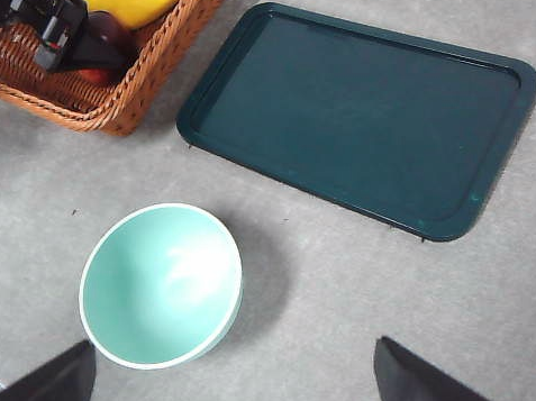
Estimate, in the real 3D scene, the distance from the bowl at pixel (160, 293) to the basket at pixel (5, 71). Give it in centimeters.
It comes to 29.1cm.
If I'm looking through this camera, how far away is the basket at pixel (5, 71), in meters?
Looks like 0.510m.
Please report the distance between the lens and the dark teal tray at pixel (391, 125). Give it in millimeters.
It's 407mm away.
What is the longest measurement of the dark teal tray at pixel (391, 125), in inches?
Around 10.5in, longest side.
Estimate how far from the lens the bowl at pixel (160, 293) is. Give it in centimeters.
Around 40.4cm.
